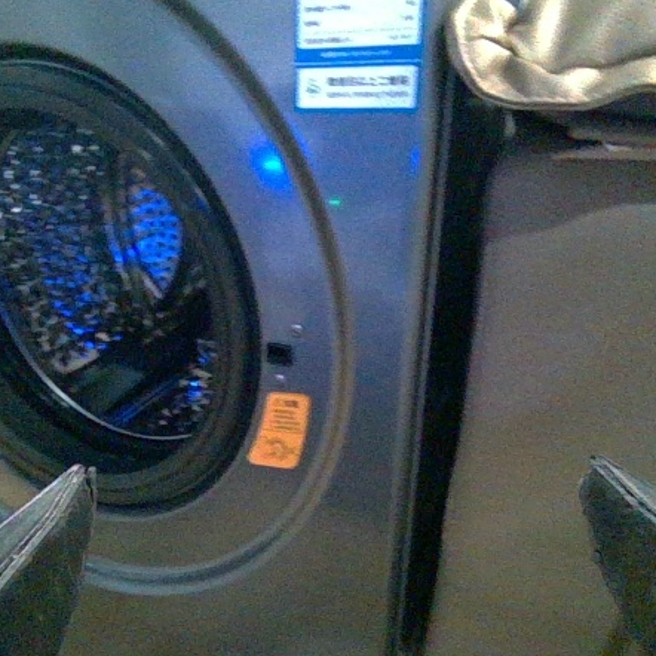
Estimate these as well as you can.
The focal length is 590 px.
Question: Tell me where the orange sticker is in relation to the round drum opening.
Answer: The orange sticker is on the front of the washing machine, next to the lower right side of the drum opening.

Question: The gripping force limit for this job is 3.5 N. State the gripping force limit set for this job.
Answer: The gripping force limit is 3.5 N.

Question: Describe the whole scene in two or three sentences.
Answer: A silver-grey front-loading washing machine fills the left side of the view, with its round drum opening exposed and blue light shining on the metal inside. Labels are stuck to its front, and a plain greyish-brown surface stands to its right across a dark gap, with shiny gold-coloured material at the top. Two gripper fingers reach in from the lower left and right edges.

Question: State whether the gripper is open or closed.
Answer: The gripper is open.

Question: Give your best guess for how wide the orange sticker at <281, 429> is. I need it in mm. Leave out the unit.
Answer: 34

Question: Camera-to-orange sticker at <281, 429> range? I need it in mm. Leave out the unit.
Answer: 406

